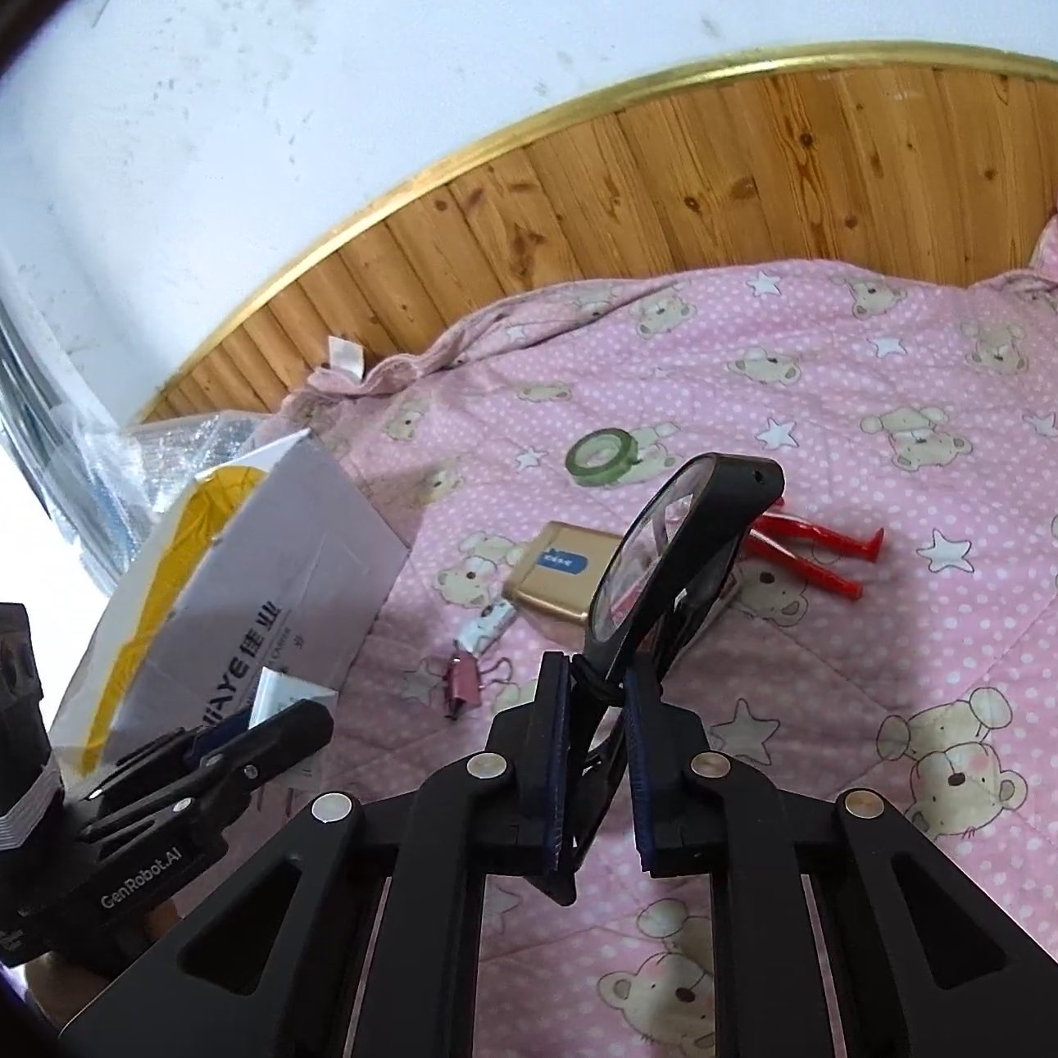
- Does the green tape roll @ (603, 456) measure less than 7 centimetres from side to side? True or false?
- True
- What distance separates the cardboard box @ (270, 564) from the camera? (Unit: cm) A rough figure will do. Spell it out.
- Twenty-five centimetres
